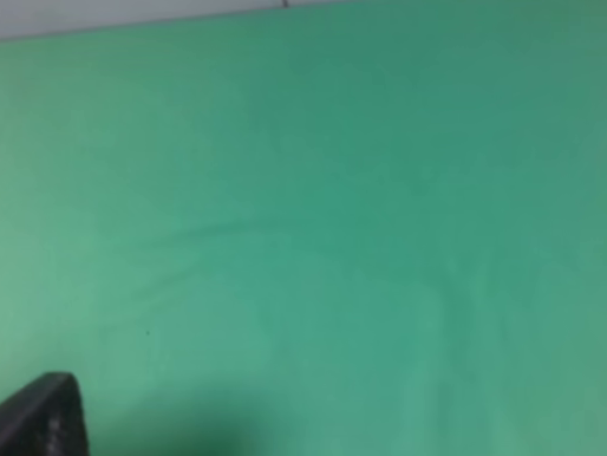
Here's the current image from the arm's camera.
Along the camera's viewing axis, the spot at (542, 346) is 42.3 cm out.
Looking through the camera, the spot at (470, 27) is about 57.9 cm away.
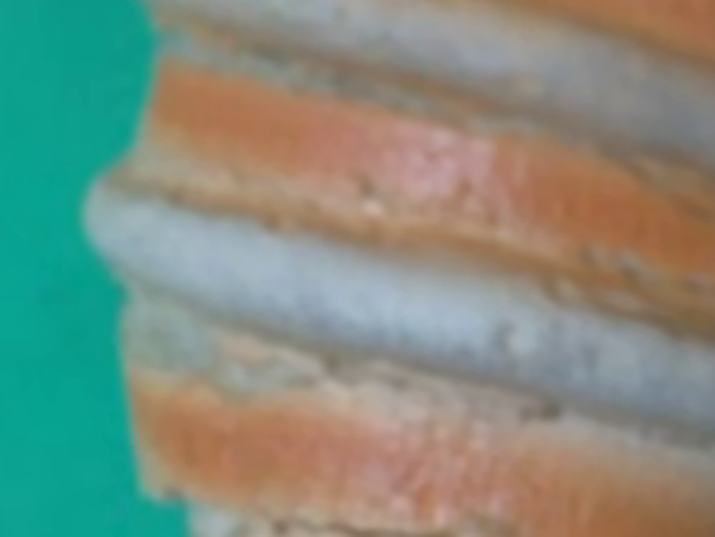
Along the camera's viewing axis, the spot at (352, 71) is 8.7 cm out.
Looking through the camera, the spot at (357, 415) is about 8.6 cm away.
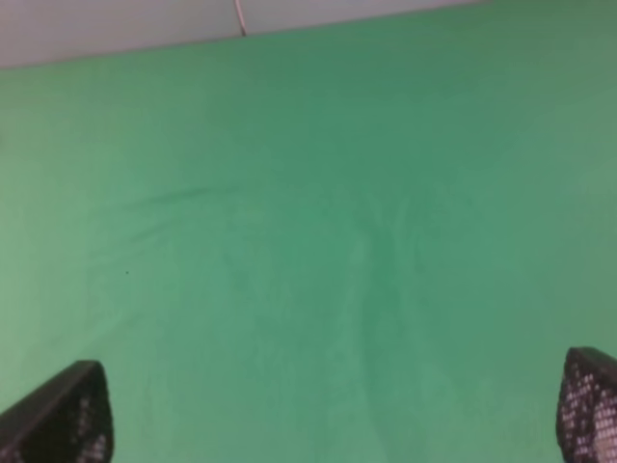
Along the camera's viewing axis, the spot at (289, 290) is 43.8 cm out.
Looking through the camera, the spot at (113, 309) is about 44.9 cm away.
